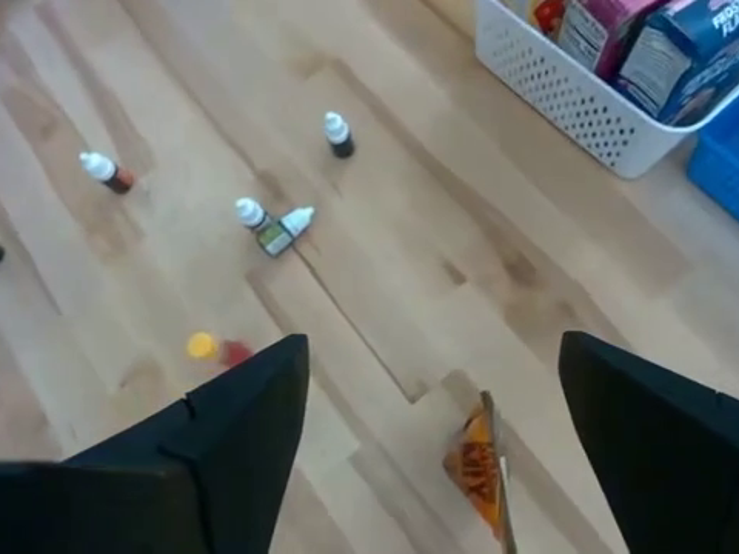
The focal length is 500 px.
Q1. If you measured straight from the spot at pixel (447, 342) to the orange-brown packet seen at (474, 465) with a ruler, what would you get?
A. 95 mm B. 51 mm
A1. A. 95 mm

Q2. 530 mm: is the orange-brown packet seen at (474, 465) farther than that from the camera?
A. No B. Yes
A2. A. No

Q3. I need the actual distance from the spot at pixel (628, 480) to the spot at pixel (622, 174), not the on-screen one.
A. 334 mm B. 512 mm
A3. A. 334 mm

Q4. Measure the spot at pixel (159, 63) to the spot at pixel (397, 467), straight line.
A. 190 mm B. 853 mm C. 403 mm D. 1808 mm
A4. C. 403 mm

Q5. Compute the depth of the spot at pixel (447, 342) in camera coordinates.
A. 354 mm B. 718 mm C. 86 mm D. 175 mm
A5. A. 354 mm

